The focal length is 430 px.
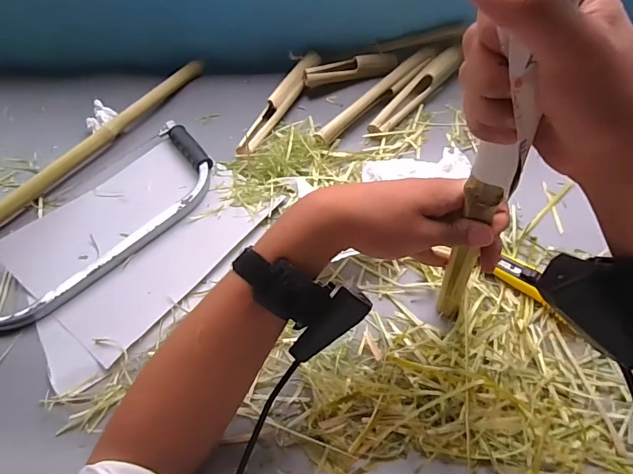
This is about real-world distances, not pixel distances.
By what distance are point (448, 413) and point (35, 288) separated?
45.5cm

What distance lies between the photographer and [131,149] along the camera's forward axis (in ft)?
2.06

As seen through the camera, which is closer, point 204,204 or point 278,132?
point 204,204

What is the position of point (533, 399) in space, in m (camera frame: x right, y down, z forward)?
(0.188, 0.140, 0.382)

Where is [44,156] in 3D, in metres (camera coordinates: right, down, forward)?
(-0.406, -0.121, 0.633)

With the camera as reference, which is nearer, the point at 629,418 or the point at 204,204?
the point at 629,418

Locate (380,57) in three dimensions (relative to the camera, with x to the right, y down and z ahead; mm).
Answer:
(103, -287, 670)

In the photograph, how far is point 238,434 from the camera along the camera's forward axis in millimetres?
391

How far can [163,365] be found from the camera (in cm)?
31.4

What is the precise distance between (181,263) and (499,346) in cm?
34.8

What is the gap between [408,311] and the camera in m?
0.45

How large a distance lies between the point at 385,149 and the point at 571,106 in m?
0.39

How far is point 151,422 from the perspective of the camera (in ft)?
1.03

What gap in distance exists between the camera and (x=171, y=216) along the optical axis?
0.53 meters

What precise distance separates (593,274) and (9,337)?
525 millimetres

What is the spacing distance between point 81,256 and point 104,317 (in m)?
0.10

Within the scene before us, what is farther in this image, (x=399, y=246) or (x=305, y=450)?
(x=305, y=450)

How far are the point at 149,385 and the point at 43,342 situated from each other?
0.703 ft

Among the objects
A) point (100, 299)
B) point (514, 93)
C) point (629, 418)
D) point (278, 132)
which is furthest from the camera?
point (278, 132)

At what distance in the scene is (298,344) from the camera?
1.100ft

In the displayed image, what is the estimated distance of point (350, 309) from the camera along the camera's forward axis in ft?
1.09

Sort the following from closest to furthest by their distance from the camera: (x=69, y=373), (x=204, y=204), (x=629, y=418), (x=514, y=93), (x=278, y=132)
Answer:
(x=514, y=93), (x=629, y=418), (x=69, y=373), (x=204, y=204), (x=278, y=132)

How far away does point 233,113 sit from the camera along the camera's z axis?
680mm
